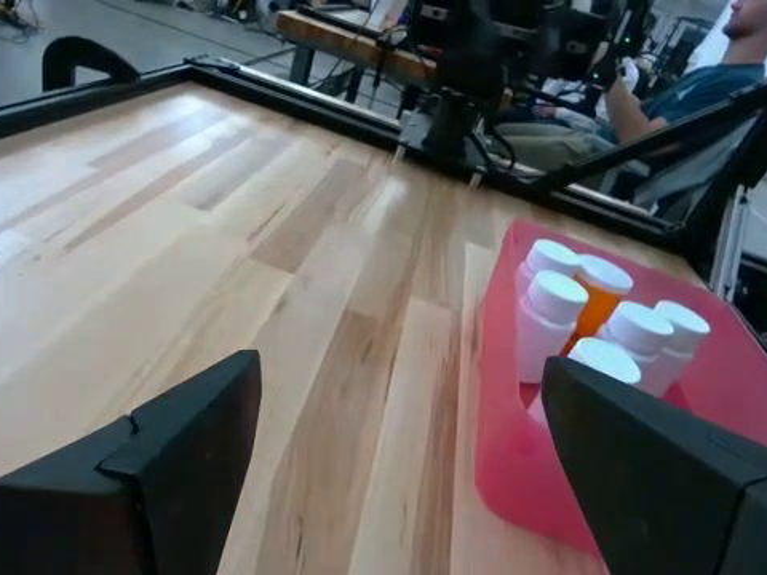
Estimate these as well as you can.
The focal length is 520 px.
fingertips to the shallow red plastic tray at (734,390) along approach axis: 214 mm
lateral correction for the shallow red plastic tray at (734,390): right
